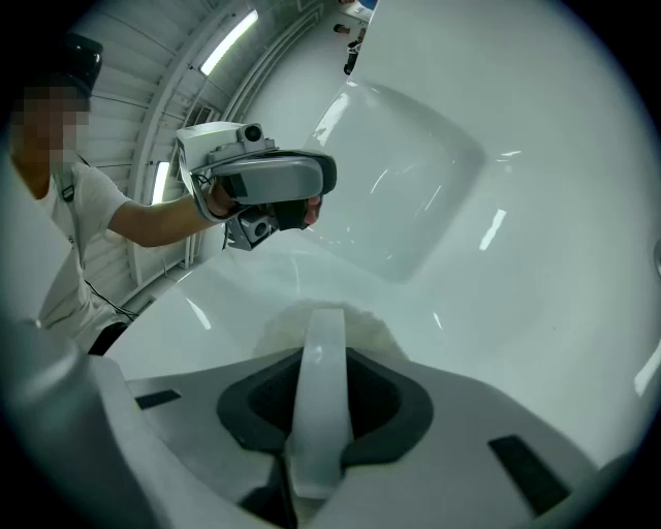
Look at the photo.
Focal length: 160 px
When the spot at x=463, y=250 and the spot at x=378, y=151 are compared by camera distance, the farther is the spot at x=378, y=151.
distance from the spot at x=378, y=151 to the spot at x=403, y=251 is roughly 32.3 cm
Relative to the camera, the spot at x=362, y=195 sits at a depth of 44.2 cm.
